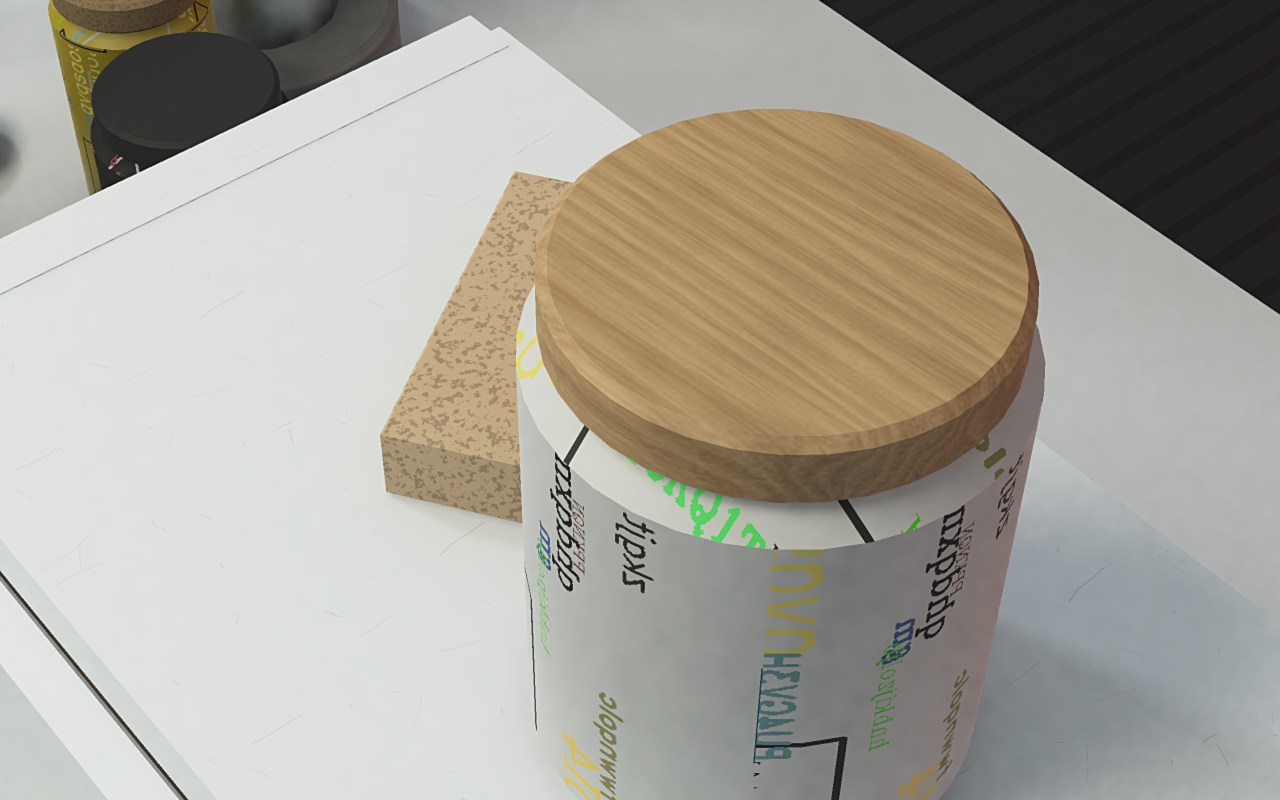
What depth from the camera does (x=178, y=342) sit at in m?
0.513

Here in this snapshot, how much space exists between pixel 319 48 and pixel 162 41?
16.6 cm

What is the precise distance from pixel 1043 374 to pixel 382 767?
6.11 inches

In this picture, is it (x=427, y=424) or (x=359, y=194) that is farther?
(x=359, y=194)

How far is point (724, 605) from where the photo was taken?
0.352 m

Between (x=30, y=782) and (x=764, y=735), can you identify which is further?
(x=30, y=782)

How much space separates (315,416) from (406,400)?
0.034m

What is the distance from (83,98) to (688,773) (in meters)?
0.654

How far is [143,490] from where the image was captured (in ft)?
1.577

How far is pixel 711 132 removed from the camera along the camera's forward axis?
0.379 metres

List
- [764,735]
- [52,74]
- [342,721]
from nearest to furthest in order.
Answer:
[764,735]
[342,721]
[52,74]

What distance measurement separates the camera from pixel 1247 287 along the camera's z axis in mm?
2251

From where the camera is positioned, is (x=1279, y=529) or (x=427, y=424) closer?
(x=427, y=424)

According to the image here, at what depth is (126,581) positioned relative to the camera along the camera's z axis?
46.3 centimetres

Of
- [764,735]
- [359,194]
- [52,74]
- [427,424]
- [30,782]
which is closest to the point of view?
[764,735]

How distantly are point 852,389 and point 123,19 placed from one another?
657 mm

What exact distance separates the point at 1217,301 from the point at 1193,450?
9.7 centimetres

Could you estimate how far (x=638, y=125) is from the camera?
1.091m

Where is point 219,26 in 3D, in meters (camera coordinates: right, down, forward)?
(-0.205, -0.182, 1.065)

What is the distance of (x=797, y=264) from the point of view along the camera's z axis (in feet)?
1.169

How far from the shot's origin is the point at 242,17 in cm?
105.9

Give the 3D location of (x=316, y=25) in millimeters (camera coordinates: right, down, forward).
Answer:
(-160, -185, 1082)

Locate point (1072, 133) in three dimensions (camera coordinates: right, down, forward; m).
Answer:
(0.479, -0.295, 2.420)
